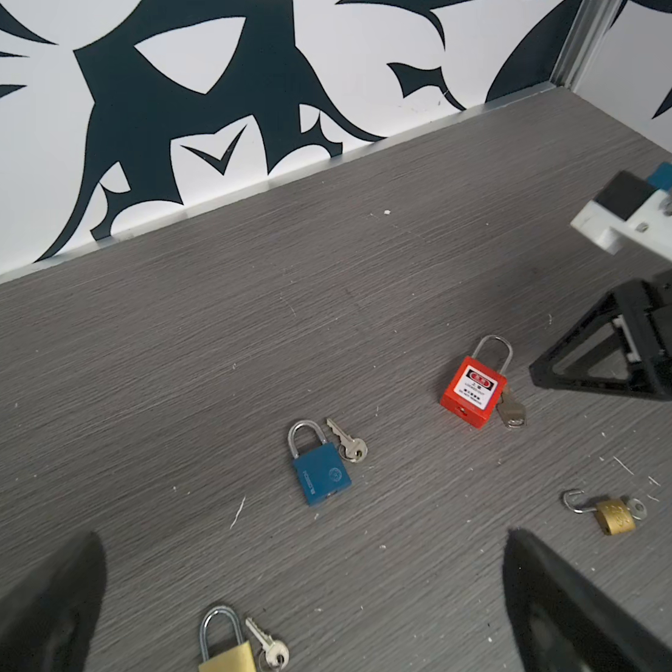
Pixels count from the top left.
Question: If I want a cropped picture showing the red padlock located at [472, 394] without the open-shackled brass padlock located at [618, 511], should I cut from the left or right side?
Answer: Right.

Question: Camera's view: is leftward or rightward the way to push the blue padlock located at [322, 473] so it ends up touching the red padlock located at [472, 394]?
Answer: Rightward.

Question: Would moving the gripper leftward in the image take it from the open-shackled brass padlock located at [618, 511] toward the blue padlock located at [322, 473]?
Answer: Yes.

